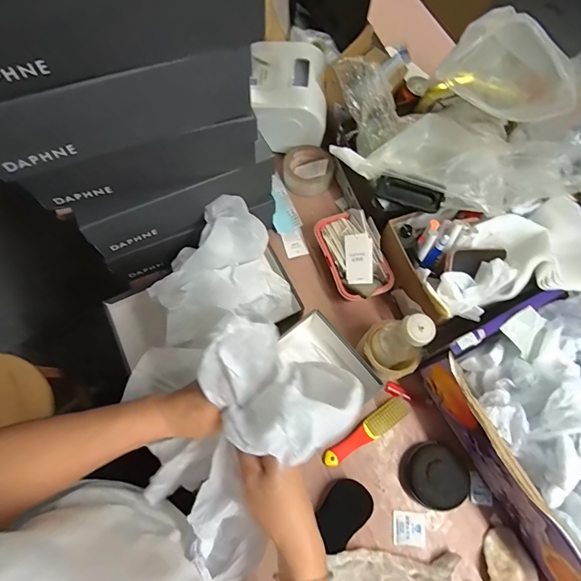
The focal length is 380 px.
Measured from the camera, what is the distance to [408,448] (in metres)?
0.61

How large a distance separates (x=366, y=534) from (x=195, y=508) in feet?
1.01

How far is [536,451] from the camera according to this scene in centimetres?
50.3

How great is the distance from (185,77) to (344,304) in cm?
44.2

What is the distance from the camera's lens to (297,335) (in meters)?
0.63

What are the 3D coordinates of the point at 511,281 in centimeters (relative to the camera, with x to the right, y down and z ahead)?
(33.4, -1.3, 56.8)

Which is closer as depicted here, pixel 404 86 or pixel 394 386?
pixel 394 386

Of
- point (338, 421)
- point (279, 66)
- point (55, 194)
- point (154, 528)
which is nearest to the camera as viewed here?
point (338, 421)

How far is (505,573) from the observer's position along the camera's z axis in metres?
0.53

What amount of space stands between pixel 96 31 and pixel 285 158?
1.536 ft

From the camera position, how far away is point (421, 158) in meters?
0.62

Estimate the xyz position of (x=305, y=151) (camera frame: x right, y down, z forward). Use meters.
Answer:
(0.031, -0.285, 0.771)

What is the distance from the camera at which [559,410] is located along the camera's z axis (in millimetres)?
501

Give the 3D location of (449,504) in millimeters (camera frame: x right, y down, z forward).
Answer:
(232, 313, 549)

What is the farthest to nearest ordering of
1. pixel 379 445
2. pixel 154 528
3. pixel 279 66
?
1. pixel 279 66
2. pixel 379 445
3. pixel 154 528

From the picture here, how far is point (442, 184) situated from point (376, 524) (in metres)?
0.54

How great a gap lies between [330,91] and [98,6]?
0.50 m

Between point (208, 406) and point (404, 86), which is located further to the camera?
point (404, 86)

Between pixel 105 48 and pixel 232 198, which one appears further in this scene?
pixel 232 198

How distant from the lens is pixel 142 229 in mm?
579

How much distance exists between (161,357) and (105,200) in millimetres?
232

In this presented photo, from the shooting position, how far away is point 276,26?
771 mm

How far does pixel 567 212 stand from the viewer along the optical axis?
654mm
